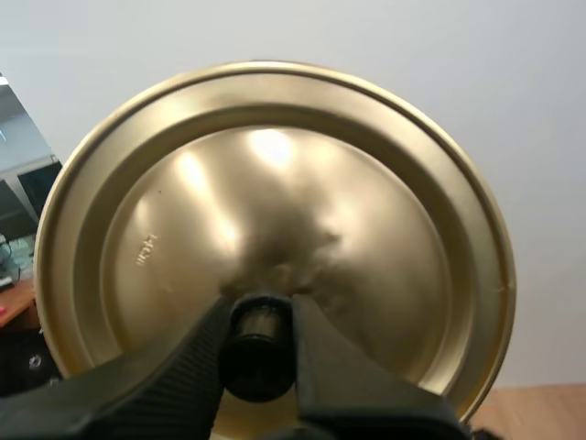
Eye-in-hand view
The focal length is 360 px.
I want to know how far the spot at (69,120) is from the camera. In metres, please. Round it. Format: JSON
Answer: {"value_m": 0.47}
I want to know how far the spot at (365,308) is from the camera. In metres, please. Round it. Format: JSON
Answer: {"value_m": 0.15}
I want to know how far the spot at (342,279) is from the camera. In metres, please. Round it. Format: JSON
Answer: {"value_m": 0.14}
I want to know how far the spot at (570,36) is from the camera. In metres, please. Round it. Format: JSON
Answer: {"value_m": 0.35}
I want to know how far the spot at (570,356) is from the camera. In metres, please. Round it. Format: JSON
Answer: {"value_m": 0.53}
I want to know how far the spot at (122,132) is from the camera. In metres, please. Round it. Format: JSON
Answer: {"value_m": 0.14}
